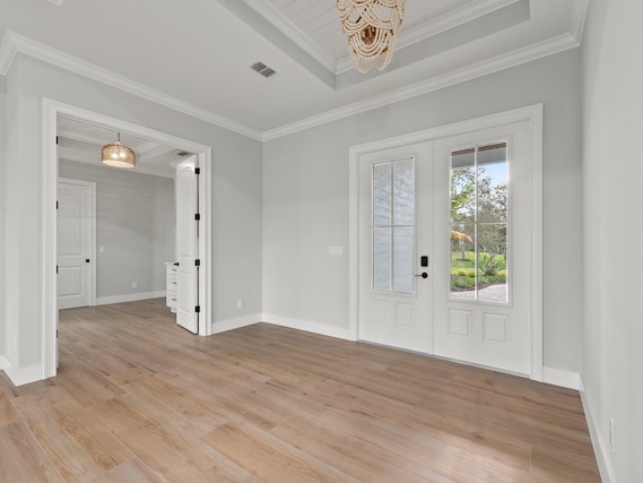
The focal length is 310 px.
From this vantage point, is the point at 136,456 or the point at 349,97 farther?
the point at 349,97

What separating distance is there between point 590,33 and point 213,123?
3.96 meters

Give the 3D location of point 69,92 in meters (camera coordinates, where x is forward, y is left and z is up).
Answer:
(2.97, 2.43, 1.44)

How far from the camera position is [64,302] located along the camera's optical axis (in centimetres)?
592

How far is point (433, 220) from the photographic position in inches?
134

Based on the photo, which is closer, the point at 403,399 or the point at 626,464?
the point at 626,464

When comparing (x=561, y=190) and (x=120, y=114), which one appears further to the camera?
(x=120, y=114)

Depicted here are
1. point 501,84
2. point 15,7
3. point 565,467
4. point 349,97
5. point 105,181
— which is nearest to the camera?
point 565,467

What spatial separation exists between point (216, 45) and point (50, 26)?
132 cm

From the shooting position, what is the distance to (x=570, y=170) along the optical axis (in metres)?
2.70

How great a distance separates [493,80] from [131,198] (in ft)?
23.4

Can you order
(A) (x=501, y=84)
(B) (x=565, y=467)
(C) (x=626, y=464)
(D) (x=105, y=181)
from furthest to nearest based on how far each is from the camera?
(D) (x=105, y=181), (A) (x=501, y=84), (B) (x=565, y=467), (C) (x=626, y=464)

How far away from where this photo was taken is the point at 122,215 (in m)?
6.81

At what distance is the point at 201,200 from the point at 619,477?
14.3ft

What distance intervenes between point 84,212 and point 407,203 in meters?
6.35

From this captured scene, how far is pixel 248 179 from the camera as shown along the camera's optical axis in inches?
189

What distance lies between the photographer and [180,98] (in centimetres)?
380

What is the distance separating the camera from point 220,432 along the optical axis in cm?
204

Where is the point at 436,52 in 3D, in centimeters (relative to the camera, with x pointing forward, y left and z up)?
(293, -107, 175)

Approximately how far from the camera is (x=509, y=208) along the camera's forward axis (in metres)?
2.98

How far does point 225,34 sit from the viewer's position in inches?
104

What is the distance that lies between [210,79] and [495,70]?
290cm

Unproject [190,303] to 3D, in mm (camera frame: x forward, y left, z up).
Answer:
(4358, 1842, -871)
